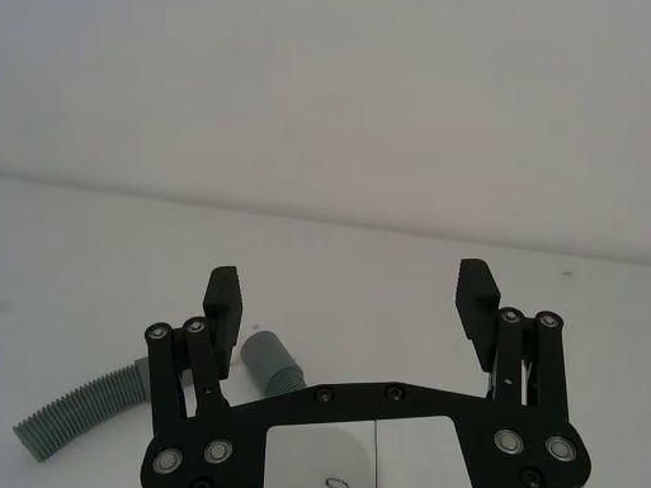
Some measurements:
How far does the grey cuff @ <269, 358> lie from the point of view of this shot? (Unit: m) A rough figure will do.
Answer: Approximately 0.30 m.
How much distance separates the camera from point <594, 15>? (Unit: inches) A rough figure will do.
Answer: Approximately 13 in.
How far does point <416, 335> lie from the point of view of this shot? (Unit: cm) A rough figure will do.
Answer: Approximately 36 cm.
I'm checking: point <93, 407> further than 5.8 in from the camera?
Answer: Yep.
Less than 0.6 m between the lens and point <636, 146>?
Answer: Yep.
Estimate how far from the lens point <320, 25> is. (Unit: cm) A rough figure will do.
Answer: Approximately 39 cm.
